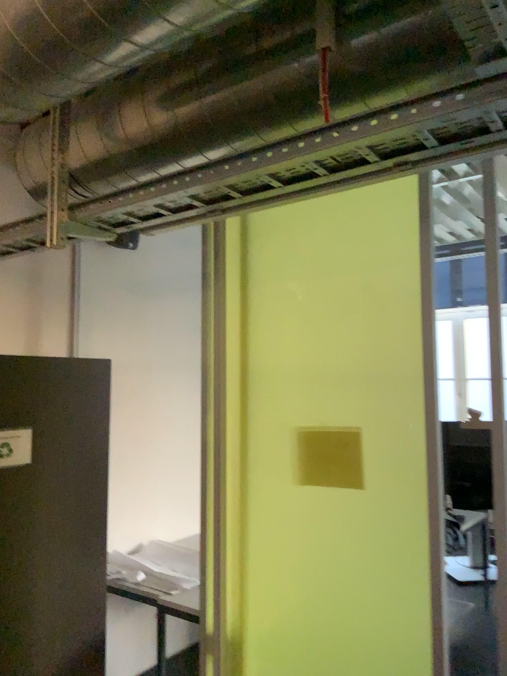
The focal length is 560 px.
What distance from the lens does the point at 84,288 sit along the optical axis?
3.31m

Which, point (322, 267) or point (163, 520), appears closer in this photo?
point (322, 267)

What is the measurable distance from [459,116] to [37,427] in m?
1.95

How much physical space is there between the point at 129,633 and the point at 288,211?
281 centimetres

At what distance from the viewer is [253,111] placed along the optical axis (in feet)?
5.59

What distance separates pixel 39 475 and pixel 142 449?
133 centimetres

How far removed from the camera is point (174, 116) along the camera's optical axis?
184 centimetres

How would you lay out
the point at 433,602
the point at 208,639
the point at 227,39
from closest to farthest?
the point at 227,39, the point at 433,602, the point at 208,639

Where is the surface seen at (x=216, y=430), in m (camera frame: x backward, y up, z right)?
(-2.45, -0.44, -0.16)

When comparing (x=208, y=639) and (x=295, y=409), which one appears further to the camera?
(x=208, y=639)

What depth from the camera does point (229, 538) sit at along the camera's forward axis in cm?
238

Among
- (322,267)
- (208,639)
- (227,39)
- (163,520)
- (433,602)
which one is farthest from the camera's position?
(163,520)

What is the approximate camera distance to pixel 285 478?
7.38 ft

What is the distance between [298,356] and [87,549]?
1296 mm

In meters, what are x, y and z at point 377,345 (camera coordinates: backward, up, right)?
(-2.06, -0.06, 0.46)

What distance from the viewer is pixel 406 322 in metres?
2.00

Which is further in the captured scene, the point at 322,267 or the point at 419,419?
the point at 322,267

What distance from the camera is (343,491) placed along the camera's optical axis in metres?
2.09

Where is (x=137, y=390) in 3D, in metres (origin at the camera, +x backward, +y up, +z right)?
(-3.64, -0.39, -0.75)

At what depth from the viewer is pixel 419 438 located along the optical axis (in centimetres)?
191

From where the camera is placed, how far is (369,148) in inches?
56.5

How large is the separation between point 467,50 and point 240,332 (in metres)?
1.57

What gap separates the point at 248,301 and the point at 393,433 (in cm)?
84
